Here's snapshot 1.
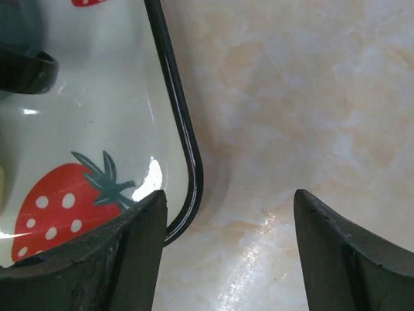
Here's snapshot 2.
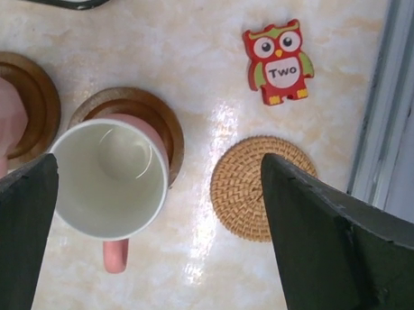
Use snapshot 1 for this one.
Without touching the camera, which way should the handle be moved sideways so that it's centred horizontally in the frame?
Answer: right
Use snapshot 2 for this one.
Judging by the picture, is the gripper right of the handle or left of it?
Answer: right
